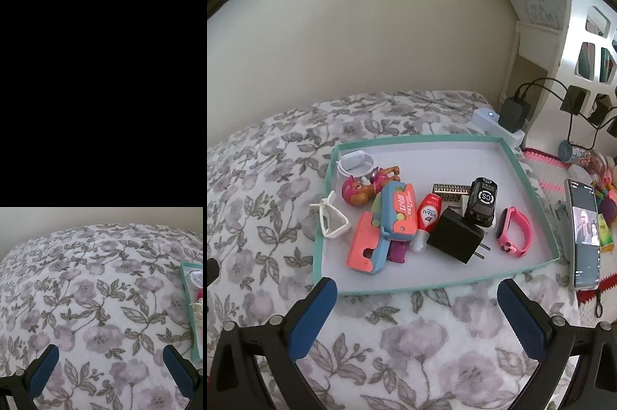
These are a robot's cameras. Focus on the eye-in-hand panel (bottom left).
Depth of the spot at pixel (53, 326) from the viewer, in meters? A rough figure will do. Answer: around 0.27 m
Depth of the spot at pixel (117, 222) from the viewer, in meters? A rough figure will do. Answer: around 0.47 m
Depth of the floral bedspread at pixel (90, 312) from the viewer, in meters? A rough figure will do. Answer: around 0.27 m
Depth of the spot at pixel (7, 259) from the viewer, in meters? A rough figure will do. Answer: around 0.57 m
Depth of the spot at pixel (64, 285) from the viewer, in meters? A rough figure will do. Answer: around 0.32 m
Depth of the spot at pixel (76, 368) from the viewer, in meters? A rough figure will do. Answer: around 0.22 m
